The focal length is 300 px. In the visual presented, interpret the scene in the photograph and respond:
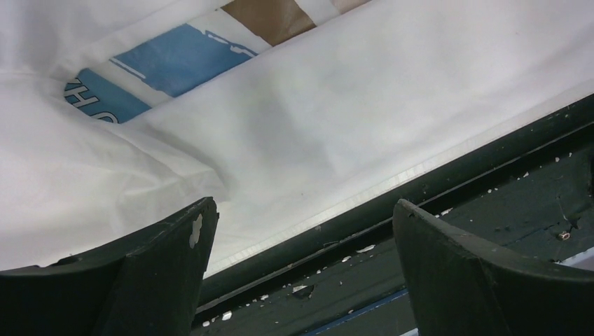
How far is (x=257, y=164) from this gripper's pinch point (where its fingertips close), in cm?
5.4

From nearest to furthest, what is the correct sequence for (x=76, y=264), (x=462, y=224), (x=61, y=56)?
1. (x=76, y=264)
2. (x=61, y=56)
3. (x=462, y=224)

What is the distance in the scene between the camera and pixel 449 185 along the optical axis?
0.232m

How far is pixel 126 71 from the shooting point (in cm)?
15.5

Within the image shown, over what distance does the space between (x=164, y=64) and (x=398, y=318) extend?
0.276m

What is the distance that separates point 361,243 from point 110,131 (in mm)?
189

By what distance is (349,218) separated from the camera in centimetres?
22.8

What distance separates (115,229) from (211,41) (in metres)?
0.136

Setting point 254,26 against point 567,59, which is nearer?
point 254,26

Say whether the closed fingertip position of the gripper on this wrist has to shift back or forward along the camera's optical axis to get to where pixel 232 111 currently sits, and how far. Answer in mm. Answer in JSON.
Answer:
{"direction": "forward", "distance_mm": 24}

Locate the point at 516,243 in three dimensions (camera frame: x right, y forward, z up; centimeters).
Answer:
(18.4, 25.7, -6.5)

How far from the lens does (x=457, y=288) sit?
0.279 ft

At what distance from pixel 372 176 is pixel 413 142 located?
3.5 centimetres

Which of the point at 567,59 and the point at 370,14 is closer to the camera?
the point at 370,14

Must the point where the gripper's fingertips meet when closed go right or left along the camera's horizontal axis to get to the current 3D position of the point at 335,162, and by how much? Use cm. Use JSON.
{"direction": "right", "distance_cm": 2.2}

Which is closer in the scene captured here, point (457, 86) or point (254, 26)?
point (254, 26)

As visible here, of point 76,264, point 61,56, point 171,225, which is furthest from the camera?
point 61,56

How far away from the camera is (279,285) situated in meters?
0.245

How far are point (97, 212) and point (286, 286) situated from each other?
0.145 meters

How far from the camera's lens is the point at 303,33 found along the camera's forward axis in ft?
0.528

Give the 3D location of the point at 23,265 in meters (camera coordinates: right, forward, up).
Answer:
(-0.183, 0.196, -0.064)

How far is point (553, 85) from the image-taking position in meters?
0.199

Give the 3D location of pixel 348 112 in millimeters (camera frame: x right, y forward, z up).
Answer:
(28, 184, 34)

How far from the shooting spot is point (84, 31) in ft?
0.475

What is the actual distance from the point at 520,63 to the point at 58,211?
0.991 ft

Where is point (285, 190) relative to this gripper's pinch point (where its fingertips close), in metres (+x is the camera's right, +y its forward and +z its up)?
(-0.011, 0.051, 0.004)

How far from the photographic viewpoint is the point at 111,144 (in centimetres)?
17.1
